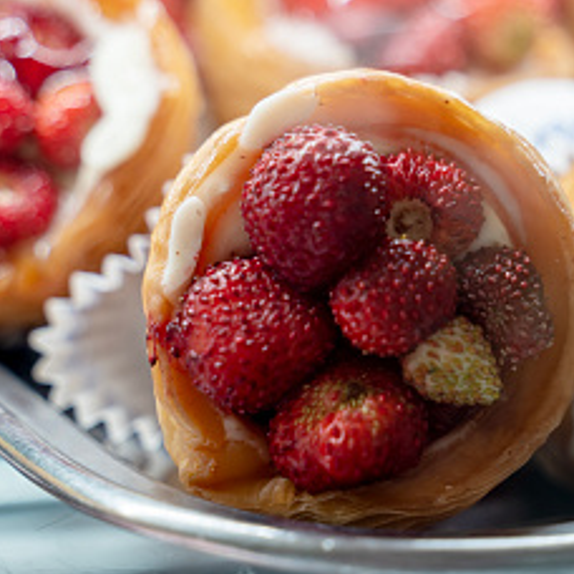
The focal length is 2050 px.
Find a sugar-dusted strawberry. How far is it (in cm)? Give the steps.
Location: (315, 205)
Edges: (288, 280), (343, 129)
Span in pixels = √((343 − 288)² + (280 − 129)²) = 161 px
Actual span ≈ 1.8 cm
Depth = focal length × actual span / span in pixels = 2050 × 1.8 / 161 = 22.9 cm
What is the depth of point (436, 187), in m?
0.241
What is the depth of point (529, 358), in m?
0.248
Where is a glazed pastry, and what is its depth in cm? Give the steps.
Location: (361, 303)
Edges: (240, 504), (482, 117)
Span in pixels = √((482 − 240)² + (504 − 117)²) = 456 px
Actual span ≈ 5.4 cm
Depth = focal length × actual span / span in pixels = 2050 × 5.4 / 456 = 24.3 cm
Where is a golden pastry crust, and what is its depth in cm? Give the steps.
Location: (472, 444)
Edges: (300, 519), (446, 96)
Span in pixels = √((446 − 300)² + (519 − 96)²) = 447 px
Actual span ≈ 5.3 cm
Depth = focal length × actual span / span in pixels = 2050 × 5.3 / 447 = 24.3 cm
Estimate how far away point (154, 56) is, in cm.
29.5
